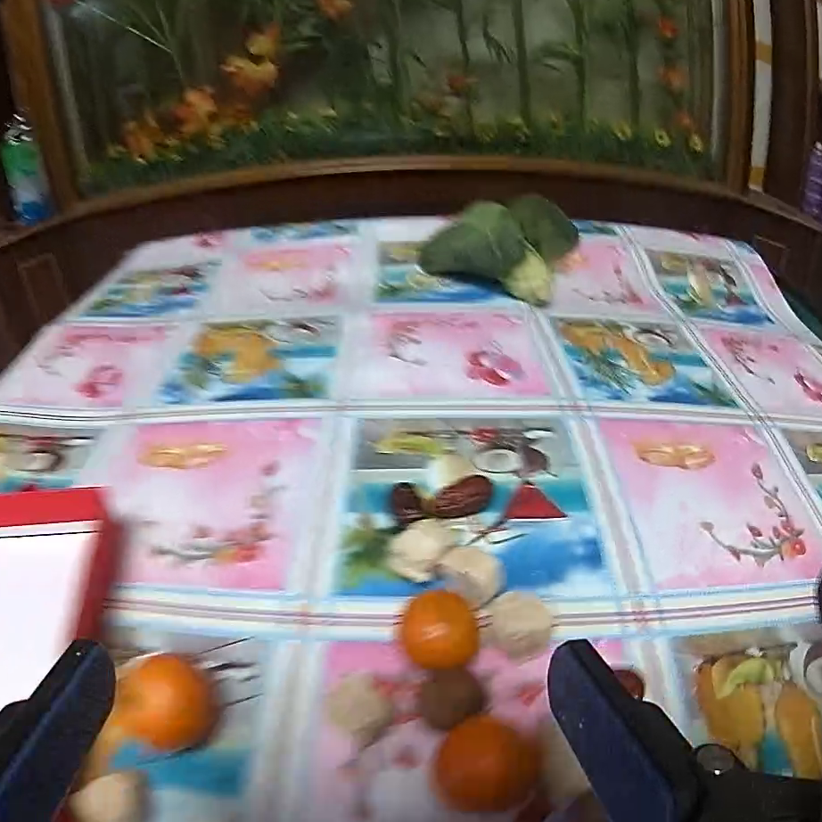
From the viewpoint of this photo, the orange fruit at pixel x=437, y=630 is 19 centimetres away.
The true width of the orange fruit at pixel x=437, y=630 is 3 centimetres.
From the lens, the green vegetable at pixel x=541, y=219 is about 42 centimetres away.
